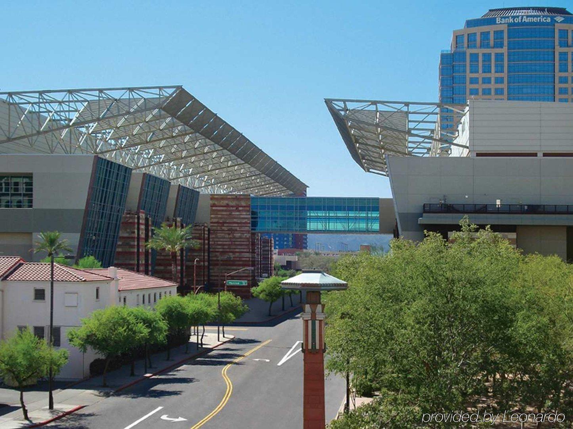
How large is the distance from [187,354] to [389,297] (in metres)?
37.4

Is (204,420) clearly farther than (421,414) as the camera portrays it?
Yes

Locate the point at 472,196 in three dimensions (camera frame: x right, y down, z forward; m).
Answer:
(18.05, -1.71, 75.12)

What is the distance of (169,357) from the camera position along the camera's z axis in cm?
6144

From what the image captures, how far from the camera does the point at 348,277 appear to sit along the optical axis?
160 ft

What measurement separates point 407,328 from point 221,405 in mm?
17441

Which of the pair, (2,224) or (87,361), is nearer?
(87,361)

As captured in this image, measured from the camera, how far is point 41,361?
39969 mm

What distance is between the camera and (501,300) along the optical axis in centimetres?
2691

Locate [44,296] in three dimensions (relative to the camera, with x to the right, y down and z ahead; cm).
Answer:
(-1641, 554, 5244)

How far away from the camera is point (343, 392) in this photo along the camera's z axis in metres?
47.1

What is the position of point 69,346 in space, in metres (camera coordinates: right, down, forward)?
(-14.40, 8.76, 51.50)

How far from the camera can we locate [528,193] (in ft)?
246

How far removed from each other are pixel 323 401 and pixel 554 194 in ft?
182

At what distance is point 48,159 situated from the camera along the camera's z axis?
7794cm

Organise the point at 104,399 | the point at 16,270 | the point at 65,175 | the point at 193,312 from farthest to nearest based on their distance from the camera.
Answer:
the point at 65,175
the point at 193,312
the point at 16,270
the point at 104,399

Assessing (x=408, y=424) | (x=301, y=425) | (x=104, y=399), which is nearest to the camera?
(x=408, y=424)

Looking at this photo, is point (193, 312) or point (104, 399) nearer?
point (104, 399)

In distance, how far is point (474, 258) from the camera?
102ft

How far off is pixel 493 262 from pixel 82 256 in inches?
2189

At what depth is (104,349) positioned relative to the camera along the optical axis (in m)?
48.0

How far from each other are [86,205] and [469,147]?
39.0 meters

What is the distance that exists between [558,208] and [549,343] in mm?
50797
